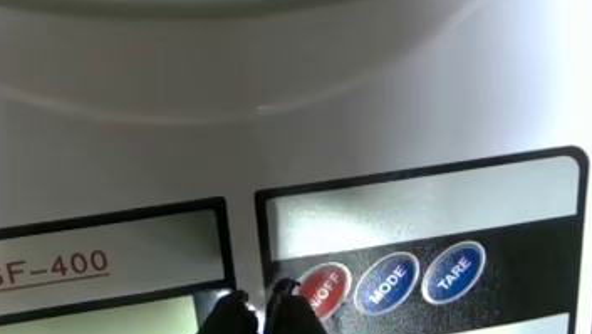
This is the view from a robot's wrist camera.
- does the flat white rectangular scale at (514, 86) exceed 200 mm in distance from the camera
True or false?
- False
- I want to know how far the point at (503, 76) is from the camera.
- About 106 mm
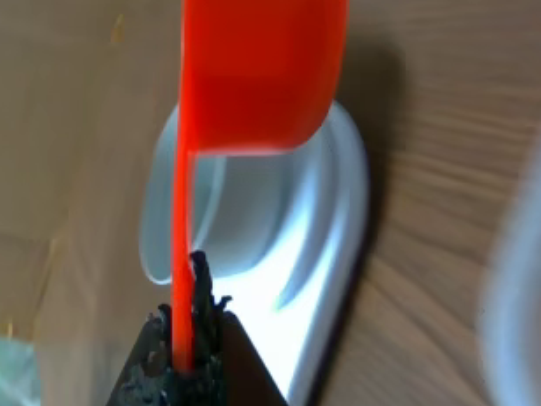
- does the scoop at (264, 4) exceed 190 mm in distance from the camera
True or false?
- False
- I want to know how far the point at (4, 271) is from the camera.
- About 1067 mm
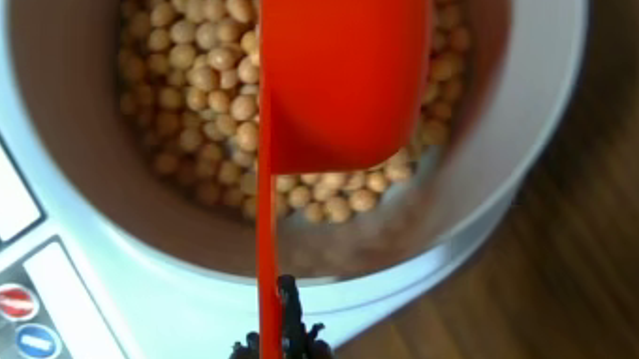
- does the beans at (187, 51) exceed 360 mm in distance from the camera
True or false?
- False
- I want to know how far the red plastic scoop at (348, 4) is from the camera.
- About 98 mm
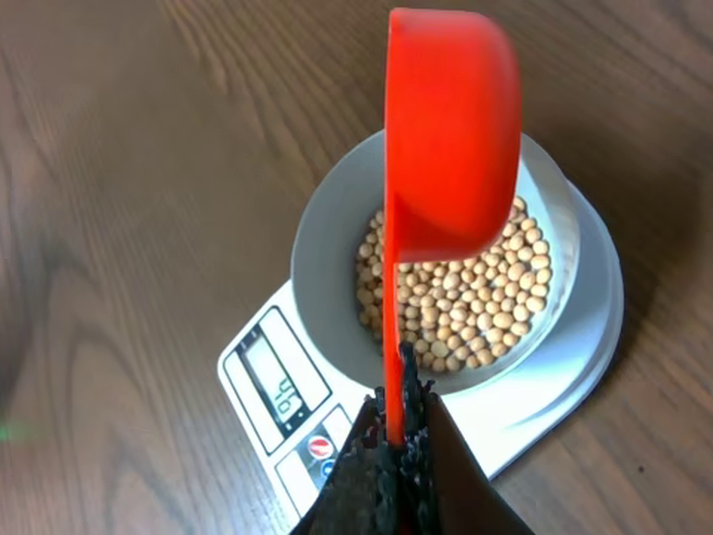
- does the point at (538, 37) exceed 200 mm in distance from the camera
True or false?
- True
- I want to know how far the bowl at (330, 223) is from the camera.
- About 227 mm
